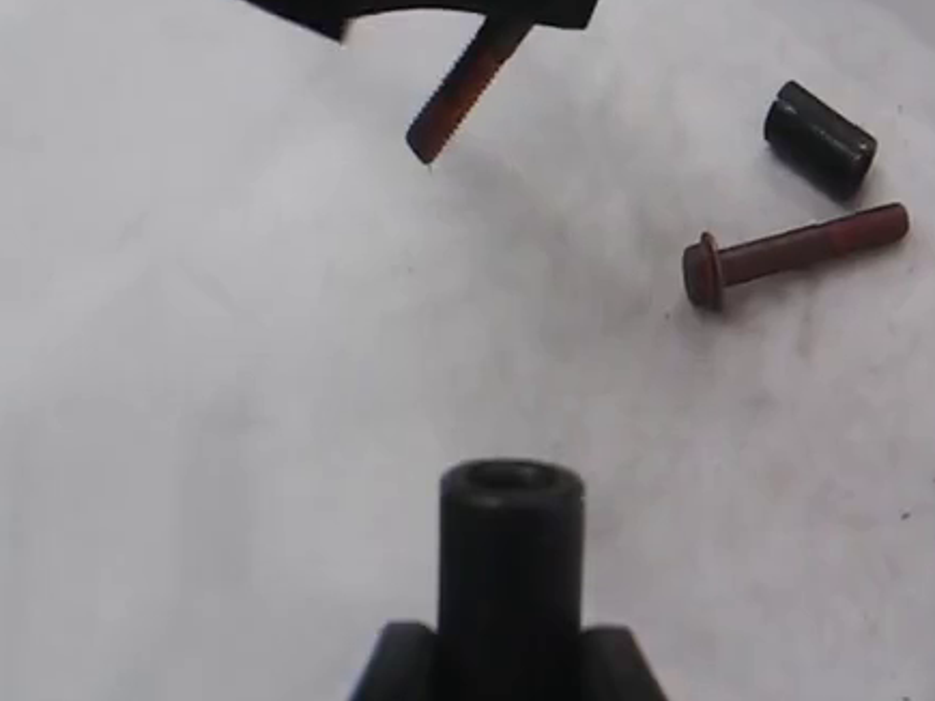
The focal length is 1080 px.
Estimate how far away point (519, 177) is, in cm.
36.1
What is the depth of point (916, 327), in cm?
31.8
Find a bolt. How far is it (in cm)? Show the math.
Pixel: (714, 267)
Opposite edges: (686, 281), (883, 206)
Apparent size = √((883 − 686)² + (281 − 206)²) = 211 px
Real size ≈ 6.3 cm
Distance from the camera = focal length × real size / apparent size = 1080 × 6.3 / 211 = 32.2 cm
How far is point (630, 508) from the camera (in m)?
0.304
